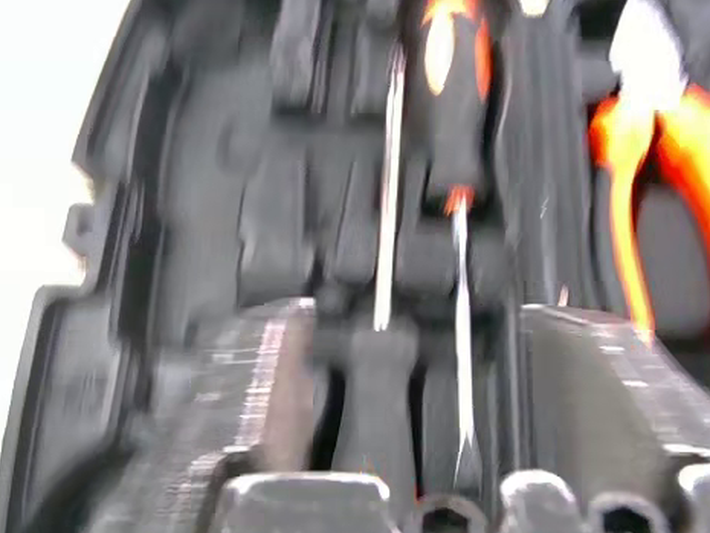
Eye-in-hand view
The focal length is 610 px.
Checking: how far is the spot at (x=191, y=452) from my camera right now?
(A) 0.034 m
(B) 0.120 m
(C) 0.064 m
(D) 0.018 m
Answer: (C) 0.064 m
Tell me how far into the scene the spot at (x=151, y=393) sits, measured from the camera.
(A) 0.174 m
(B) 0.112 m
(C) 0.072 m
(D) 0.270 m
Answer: (A) 0.174 m
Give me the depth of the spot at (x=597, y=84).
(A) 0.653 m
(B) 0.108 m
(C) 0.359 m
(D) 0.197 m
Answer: (D) 0.197 m
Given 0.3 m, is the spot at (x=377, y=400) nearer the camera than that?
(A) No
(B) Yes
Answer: (B) Yes
